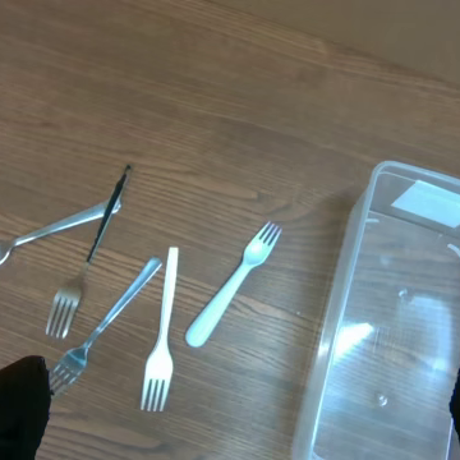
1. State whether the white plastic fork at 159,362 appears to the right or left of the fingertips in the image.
left
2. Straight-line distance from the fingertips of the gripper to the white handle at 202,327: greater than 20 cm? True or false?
true
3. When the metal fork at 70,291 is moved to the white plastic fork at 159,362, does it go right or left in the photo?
right
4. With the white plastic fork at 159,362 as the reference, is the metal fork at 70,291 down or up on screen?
up
